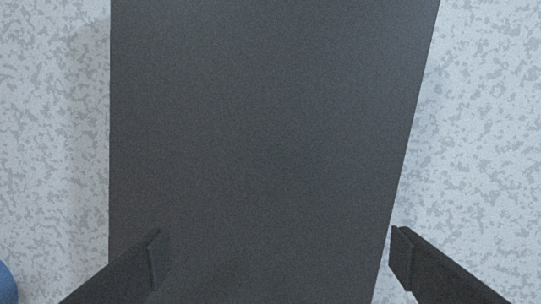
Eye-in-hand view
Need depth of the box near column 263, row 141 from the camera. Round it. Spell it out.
fifteen centimetres
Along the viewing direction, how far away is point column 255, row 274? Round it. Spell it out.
sixteen centimetres
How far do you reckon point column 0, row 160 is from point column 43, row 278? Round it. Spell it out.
eleven centimetres
